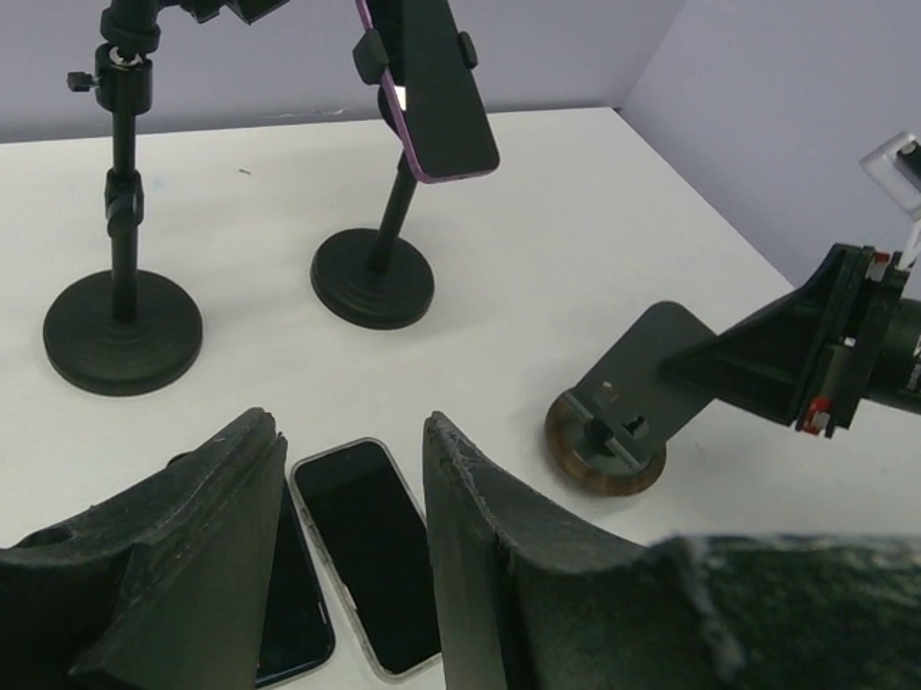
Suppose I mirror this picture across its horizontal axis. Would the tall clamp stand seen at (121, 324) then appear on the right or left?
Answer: left
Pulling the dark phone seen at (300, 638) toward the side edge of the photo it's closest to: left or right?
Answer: left
